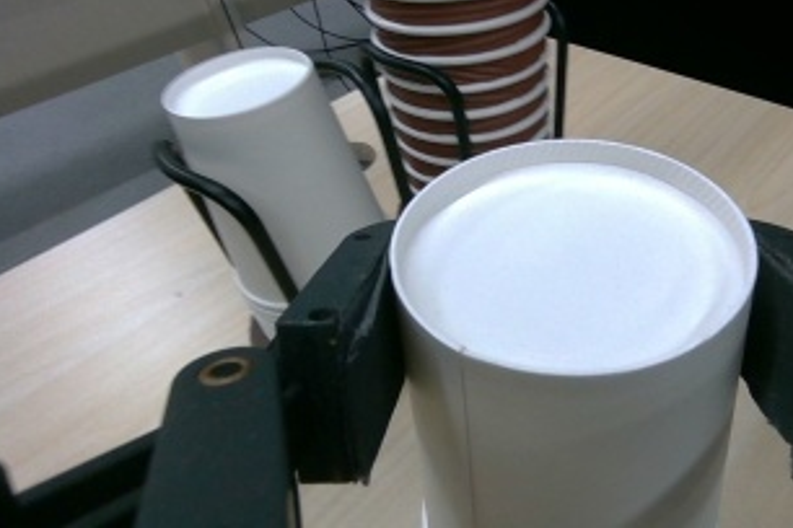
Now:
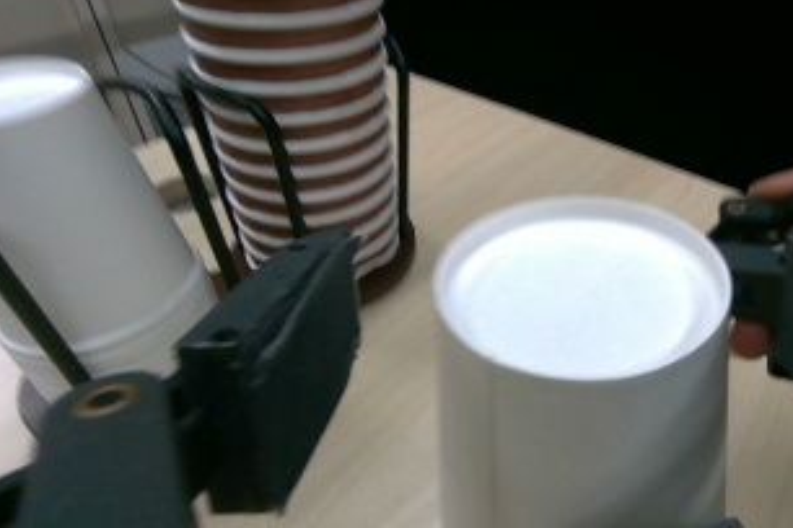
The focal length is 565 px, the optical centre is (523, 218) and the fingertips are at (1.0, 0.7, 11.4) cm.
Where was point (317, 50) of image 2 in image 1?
[490, 19]
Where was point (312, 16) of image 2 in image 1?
out of view
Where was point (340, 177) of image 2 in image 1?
[503, 140]
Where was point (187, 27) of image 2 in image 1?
[372, 2]
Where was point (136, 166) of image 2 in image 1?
[340, 139]
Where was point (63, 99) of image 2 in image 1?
[294, 83]
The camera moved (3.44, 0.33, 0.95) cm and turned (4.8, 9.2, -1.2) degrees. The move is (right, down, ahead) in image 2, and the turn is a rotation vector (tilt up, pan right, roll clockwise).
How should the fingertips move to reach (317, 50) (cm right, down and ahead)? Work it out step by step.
Match in image 1: (490, 19)
Lens distortion: small
Without the rotation = (490, 19) rotated by (-4.8, -9.2, 1.2) degrees = (403, 66)
Disparity in x = 403 - 317 = 86 px
Pixels from centre = 403 - 523 = -120 px
Depth = (focal length · move right - pixels from centre · move ahead) / disparity = (565 · 3.44 - (-120) · 0.95) / 86 = (1943.6 - (-114)) / 86 = 2057.6 / 86 = 23.9 cm
Right of the camera = (x - centre x) · depth / focal length = (317 - 523) · 23.9 / 565 = -8.7 cm
Down from the camera = (y - centre y) · depth / focal length = (50 - 218) · 23.9 / 565 = -7.1 cm
Offset = (right, down, depth) - fingertips = (-8.7, -7.1, 23.9) - (1.0, 0.7, 11.4) = (-9.7, -7.8, 12.5) cm
Would closing now pinch that exact spot? no
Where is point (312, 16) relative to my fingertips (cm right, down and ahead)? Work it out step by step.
Match in image 1: out of view, so can't triangulate
Depth ≈ 22.5 cm
Right of the camera = (x - centre x) · depth / focal length = (312 - 523) · 22.5 / 565 = -8.4 cm
Down from the camera = (y - centre y) · depth / focal length = (16 - 218) · 22.5 / 565 = -8.0 cm
Offset = (right, down, depth) - fingertips = (-8.4, -8.0, 22.5) - (1.0, 0.7, 11.4) = (-9.4, -8.7, 11.1) cm
Would closing now pinch that exact spot? no
